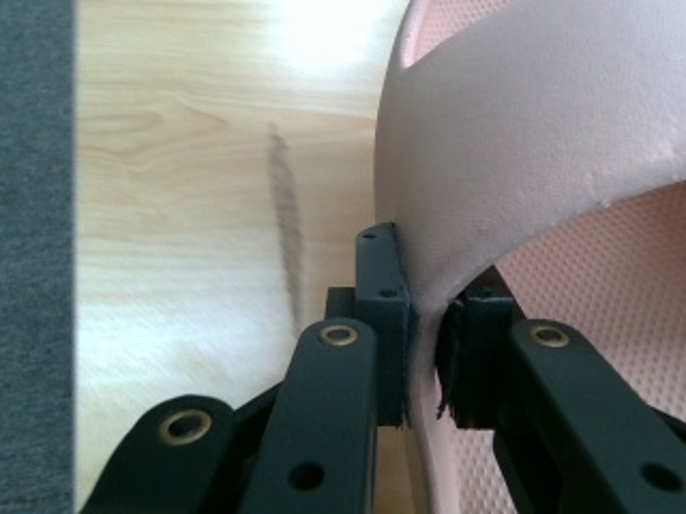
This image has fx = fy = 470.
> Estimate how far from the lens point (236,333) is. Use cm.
Somewhere near 16.3 cm.
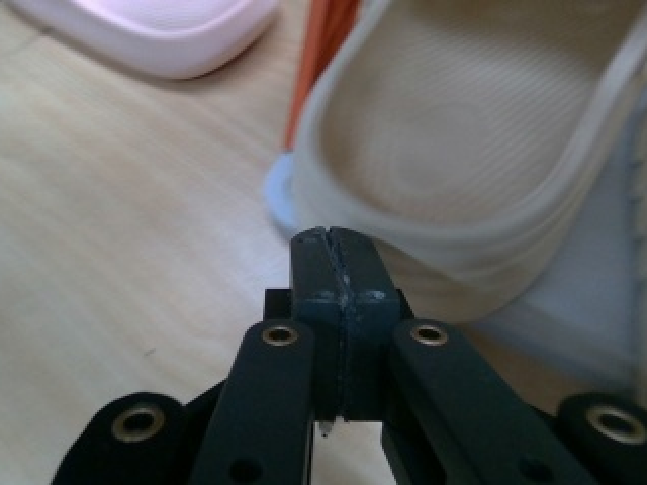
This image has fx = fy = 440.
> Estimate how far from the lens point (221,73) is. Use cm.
Somewhere near 23.3 cm.
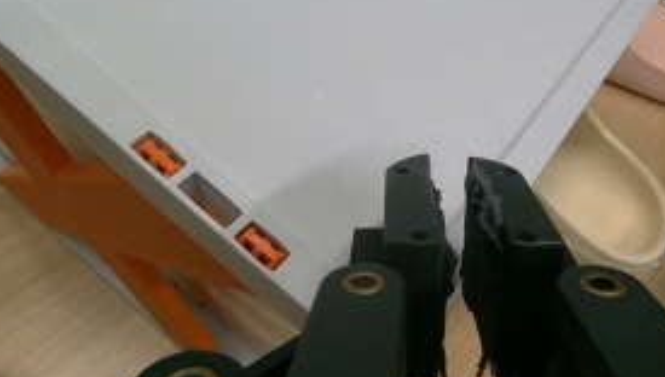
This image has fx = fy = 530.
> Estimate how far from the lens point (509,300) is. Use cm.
Somewhere near 7.7 cm.
